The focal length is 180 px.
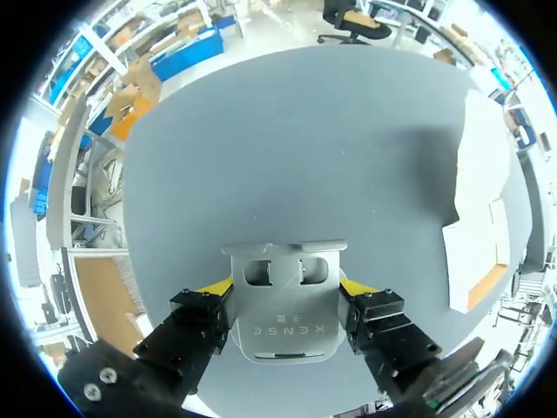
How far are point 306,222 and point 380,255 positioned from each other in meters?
0.107

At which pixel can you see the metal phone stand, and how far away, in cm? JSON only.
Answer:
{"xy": [285, 325], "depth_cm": 9.6}

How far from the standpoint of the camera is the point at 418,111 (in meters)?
0.237

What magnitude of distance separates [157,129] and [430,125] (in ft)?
1.707

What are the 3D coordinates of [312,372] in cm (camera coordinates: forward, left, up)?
(19.2, -3.7, -22.8)

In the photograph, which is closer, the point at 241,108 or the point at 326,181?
the point at 326,181

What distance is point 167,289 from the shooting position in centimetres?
21.9

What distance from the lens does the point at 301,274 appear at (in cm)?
10.0

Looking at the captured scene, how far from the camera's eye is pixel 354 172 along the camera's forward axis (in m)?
0.227

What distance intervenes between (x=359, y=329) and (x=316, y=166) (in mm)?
200

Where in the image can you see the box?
(474,256)

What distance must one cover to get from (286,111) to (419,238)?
27.0 centimetres

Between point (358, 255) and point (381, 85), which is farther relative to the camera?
point (381, 85)

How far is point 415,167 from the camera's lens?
22.3 centimetres

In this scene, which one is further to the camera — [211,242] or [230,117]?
[230,117]

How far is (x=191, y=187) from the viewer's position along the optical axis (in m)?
0.238

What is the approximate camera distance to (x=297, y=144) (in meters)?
0.237

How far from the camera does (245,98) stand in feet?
0.836

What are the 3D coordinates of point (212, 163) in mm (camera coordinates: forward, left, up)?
(241, 106, 75)
